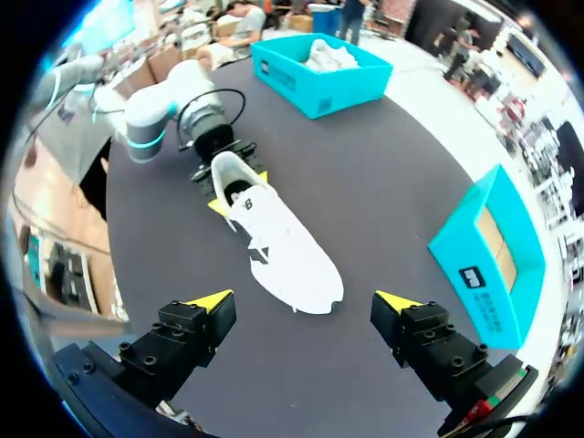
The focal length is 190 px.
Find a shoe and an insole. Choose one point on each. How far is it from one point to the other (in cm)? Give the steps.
Shoe: at (293, 268), depth ≈ 25.2 cm
Insole: at (238, 186), depth ≈ 32.2 cm
Offset across the image ≈ 16.2 cm
Depth offset = 32.2 - 25.2 = 7.0 cm
Straight-line distance = √(offset across the image² + depth offset²) = √(16.2² + 7.0²) = 17.6 cm
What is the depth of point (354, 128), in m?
0.442
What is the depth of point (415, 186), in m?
0.390
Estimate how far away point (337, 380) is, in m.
0.254
